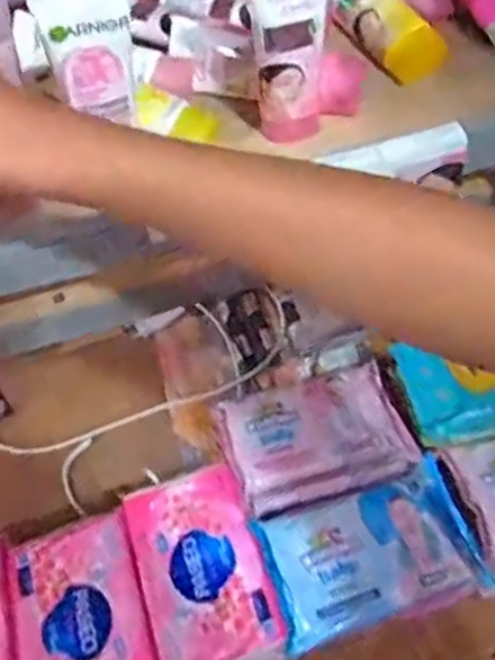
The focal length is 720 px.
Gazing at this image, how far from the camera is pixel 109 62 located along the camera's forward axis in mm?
417

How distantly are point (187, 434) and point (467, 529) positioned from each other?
0.989ft

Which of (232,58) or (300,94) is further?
(232,58)

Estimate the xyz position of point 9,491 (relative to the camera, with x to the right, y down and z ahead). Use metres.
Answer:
(-0.271, 0.174, 0.870)

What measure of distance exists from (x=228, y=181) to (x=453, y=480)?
0.512 meters

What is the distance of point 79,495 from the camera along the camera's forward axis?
0.840 meters

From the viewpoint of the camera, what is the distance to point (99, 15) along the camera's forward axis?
39.7cm

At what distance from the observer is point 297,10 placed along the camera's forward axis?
43.3 centimetres

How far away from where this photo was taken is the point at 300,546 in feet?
2.275

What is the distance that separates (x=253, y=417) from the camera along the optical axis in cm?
75.8

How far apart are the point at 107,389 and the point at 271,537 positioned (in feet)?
1.009

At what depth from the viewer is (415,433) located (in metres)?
0.755

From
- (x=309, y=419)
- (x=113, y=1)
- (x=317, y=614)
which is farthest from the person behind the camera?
(x=309, y=419)

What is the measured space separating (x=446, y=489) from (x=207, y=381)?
0.942ft

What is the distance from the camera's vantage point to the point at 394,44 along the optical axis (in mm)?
538

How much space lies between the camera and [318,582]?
0.684m

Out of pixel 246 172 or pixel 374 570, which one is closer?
pixel 246 172

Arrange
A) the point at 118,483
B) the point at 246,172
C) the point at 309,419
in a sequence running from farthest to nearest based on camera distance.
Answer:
1. the point at 118,483
2. the point at 309,419
3. the point at 246,172

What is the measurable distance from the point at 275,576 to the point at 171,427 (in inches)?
9.40

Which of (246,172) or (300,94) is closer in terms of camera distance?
(246,172)

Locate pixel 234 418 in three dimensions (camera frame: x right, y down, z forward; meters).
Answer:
(-0.015, 0.080, 0.760)

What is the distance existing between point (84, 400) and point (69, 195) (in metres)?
0.645

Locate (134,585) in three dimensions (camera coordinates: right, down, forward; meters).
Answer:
(-0.102, 0.212, 0.699)
